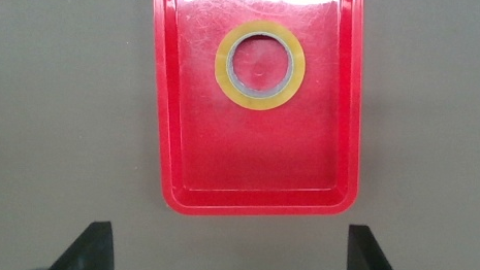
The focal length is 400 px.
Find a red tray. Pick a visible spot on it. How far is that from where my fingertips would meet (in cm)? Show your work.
Where the fingertips would meet: at (234, 234), depth: about 16.4 cm
Red tray: at (259, 41), depth: about 53.7 cm
Ahead = object depth - fingertip depth = 53.7 - 16.4 = 37.3 cm
Right of the fingertips: about 0.9 cm
Down from the fingertips: about -12.4 cm
Straight-line distance = sqrt(ahead^2 + right^2 + down^2) = sqrt(37.3^2 + 0.9^2 + (-12.4)^2) = 39.3 cm
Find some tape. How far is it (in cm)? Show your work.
Position in the image: (250, 98)
Edges: (215, 64), (305, 64)
Apparent size = 305 - 215 = 90 px
Physical size: about 11.1 cm
Depth = focal length * physical size / apparent size = 400 * 11.1 / 90 = 49.3 cm
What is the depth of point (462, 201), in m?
0.564
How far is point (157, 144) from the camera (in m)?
0.560
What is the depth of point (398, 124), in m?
0.551
